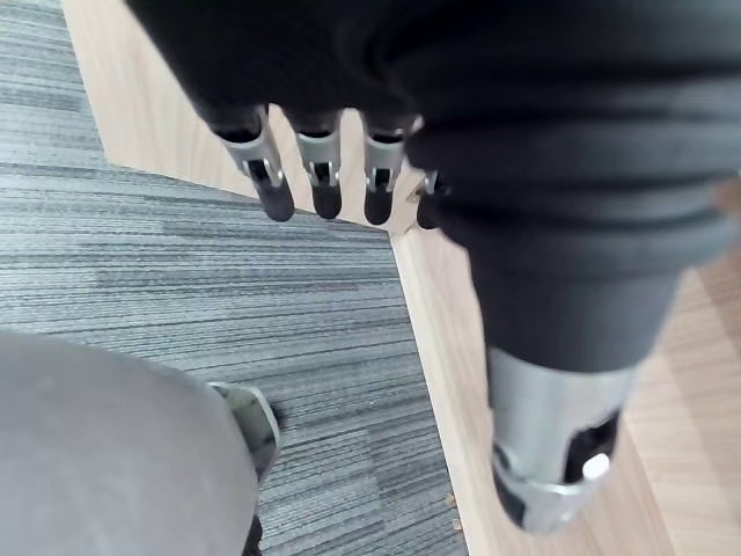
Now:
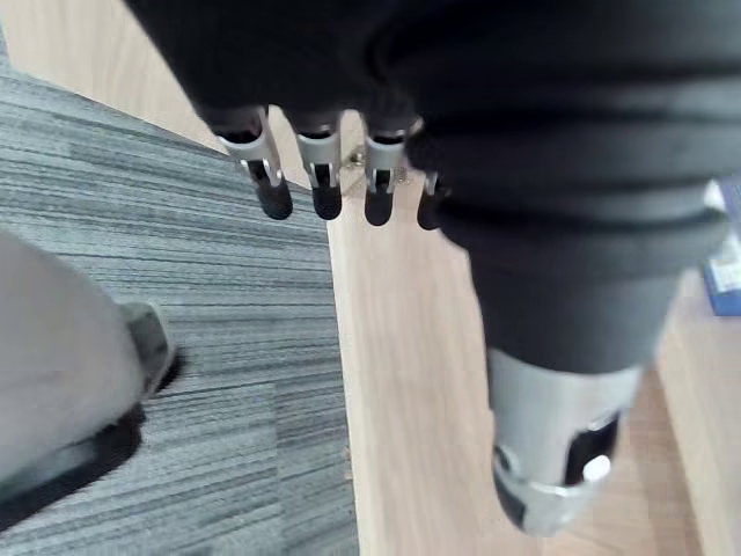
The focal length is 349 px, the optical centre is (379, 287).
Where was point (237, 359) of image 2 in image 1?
[329, 407]
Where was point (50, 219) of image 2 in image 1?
[152, 293]
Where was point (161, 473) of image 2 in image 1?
[274, 533]
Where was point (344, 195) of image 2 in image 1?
[410, 225]
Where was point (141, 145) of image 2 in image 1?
[222, 212]
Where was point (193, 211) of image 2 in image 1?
[274, 266]
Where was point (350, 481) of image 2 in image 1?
[460, 531]
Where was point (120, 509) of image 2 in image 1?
out of view
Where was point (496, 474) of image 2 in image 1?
on the gripper
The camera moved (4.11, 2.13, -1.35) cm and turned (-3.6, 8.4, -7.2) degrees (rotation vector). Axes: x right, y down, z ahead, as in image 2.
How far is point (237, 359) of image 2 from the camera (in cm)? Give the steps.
In image 1: (329, 407)
Lens distortion: small
Corrected for the turn = (329, 407) rotated by (3.6, -8.4, 7.2) degrees = (263, 376)
Shift in x = 263 - 237 = 26 px
Pixels from centre = 263 - 379 = -116 px
Depth = (focal length * move right - pixels from centre * move ahead) / shift = (349 * 4.11 - (-116) * (-1.35)) / 26 = (1434.39 - 156.6) / 26 = 1277.79 / 26 = 49.1 cm
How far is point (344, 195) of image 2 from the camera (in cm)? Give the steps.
In image 1: (410, 225)
Lens distortion: small
Corrected for the turn = (410, 225) rotated by (3.6, -8.4, 7.2) degrees = (368, 204)
Shift in x = 368 - 344 = 24 px
Pixels from centre = 368 - 379 = -11 px
Depth = (focal length * move right - pixels from centre * move ahead) / shift = (349 * 4.11 - (-11) * (-1.35)) / 24 = (1434.39 - 14.85) / 24 = 1419.54 / 24 = 59.1 cm
